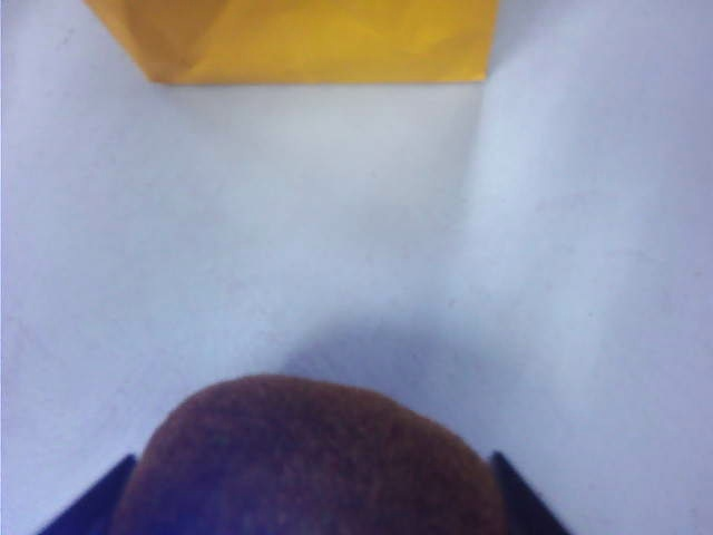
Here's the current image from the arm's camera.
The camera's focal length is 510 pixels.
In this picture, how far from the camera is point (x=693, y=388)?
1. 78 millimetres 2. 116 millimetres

2. 116 millimetres

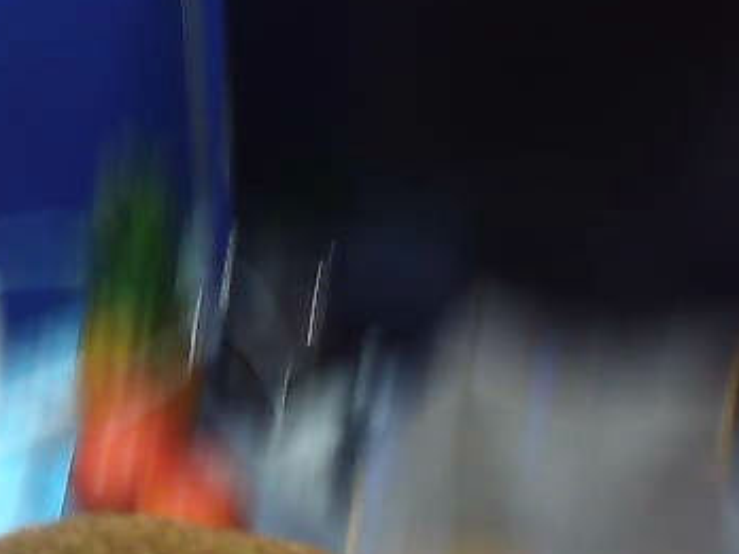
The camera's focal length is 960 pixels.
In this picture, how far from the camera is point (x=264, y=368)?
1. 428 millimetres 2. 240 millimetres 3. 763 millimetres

3. 763 millimetres

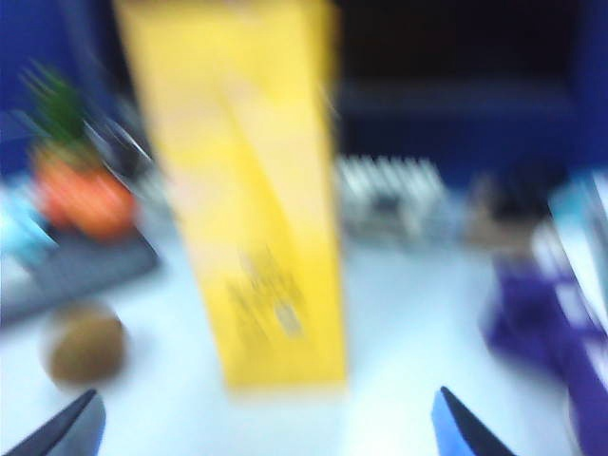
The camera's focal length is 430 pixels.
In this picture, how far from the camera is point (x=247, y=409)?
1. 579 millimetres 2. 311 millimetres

2. 311 millimetres

